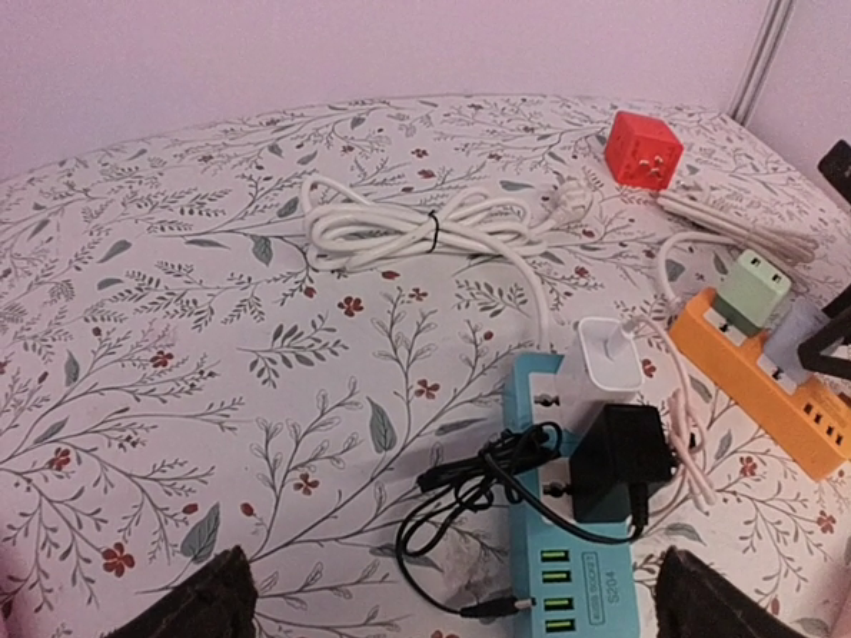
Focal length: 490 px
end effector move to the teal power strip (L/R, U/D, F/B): right 0.053 m; down 0.093 m; forward 0.045 m
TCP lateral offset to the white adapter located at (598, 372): right 0.062 m
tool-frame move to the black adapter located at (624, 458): right 0.064 m; down 0.028 m; forward 0.074 m
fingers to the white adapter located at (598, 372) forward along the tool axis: 0.118 m
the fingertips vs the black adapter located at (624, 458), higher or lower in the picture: lower
